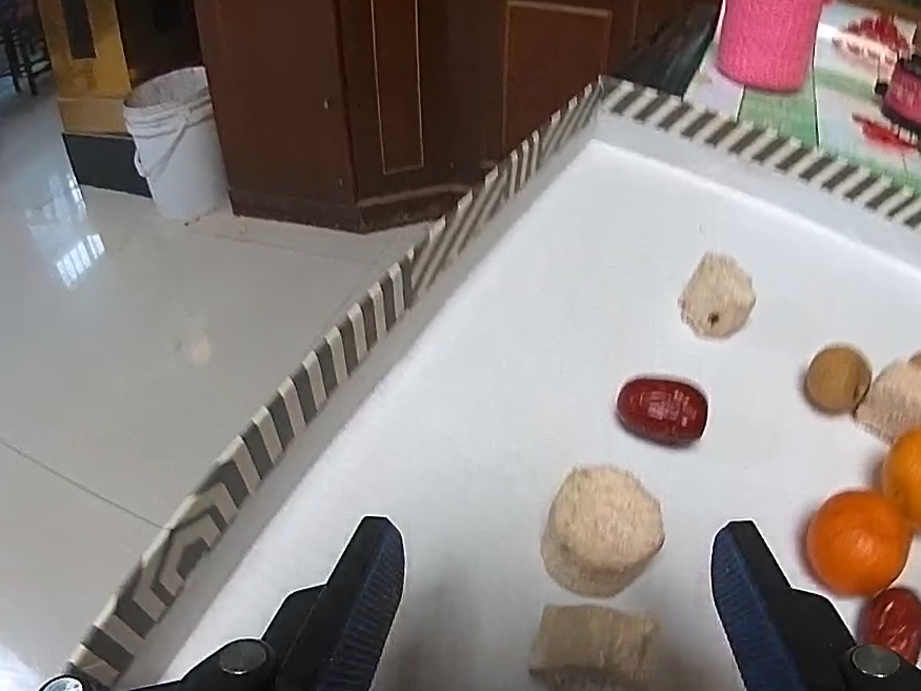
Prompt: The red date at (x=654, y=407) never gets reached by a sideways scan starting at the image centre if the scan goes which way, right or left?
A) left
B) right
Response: A

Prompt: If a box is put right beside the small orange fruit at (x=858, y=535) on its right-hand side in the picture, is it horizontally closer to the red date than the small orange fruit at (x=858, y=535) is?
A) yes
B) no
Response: B

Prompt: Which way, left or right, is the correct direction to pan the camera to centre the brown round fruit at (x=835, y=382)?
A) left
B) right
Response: B

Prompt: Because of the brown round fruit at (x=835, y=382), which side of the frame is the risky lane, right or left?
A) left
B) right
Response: B

